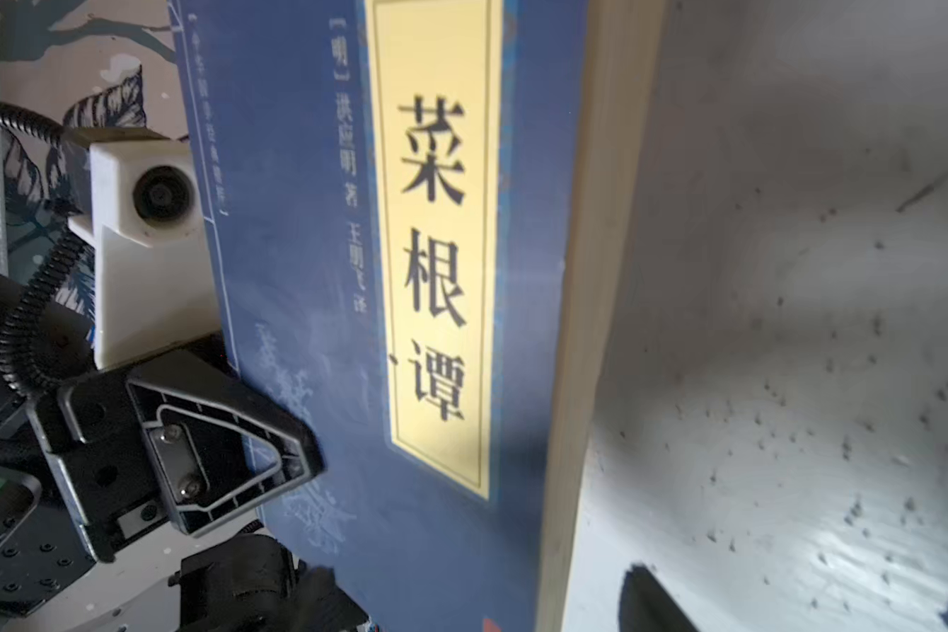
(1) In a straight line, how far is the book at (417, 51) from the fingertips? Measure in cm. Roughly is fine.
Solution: approx 9 cm
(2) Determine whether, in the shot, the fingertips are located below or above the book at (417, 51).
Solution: below
